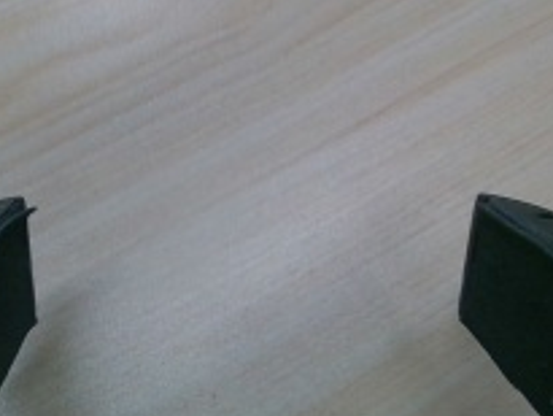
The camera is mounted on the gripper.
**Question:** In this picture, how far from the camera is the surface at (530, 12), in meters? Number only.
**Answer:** 0.170

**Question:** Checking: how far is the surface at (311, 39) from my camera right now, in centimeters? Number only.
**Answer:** 15.4

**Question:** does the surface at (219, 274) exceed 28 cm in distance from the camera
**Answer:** No

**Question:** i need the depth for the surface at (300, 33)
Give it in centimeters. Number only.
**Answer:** 15.5

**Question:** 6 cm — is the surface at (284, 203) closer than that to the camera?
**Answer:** No

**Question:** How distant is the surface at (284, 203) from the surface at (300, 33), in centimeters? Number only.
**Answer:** 5.1

